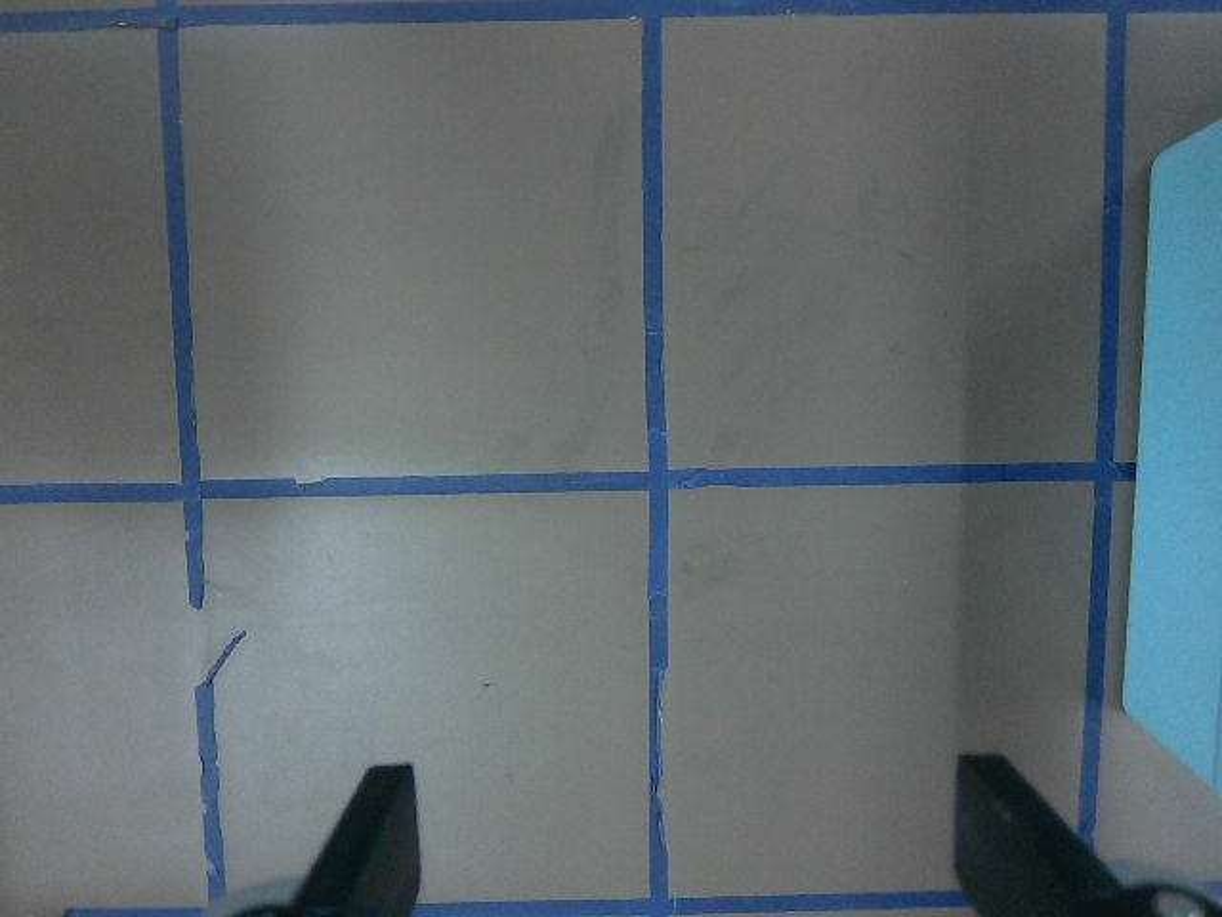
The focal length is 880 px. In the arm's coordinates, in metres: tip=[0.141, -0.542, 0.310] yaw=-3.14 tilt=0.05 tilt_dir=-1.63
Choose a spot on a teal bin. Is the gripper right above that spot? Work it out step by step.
Teal bin: pixel (1184, 440)
Going straight down, the gripper lands at: (638, 543)
Offset right in the picture ≈ 0.263 m
Offset up in the picture ≈ 0.052 m
Picture right, in the arm's axes = (cos(yaw), sin(yaw)) = (cos(-3.14), sin(-3.14)) = (-1.000, -0.002)
Picture up, in the arm's axes = (-sin(yaw), cos(yaw)) = (0.002, -1.000)
Move = offset right × picture right + offset up × picture up = 0.263 × (-1.000, -0.002) + 0.052 × (0.002, -1.000) = (-0.263, -0.053) m
Target = tip + move = (0.141, -0.542) + (-0.263, -0.053) = (-0.122, -0.595) m
Distance to move = √((-0.263)² + (-0.053)²) = 0.268 m
Lined up (within 0.02 m)? 0.268 ≥ 0.02, so no
